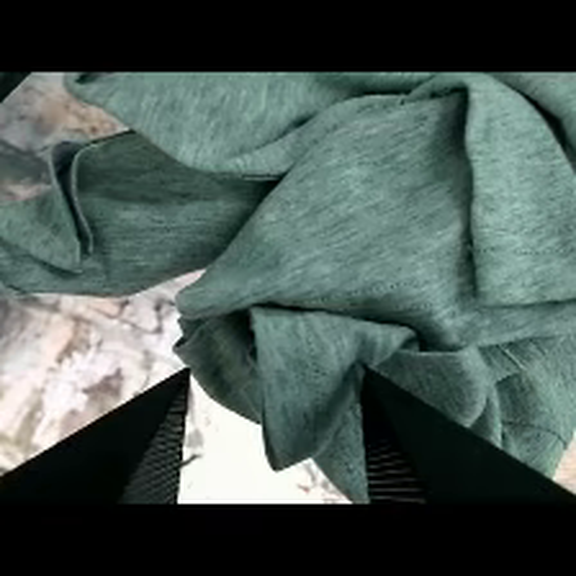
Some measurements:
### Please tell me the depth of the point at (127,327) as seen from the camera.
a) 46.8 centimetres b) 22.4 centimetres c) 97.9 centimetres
b

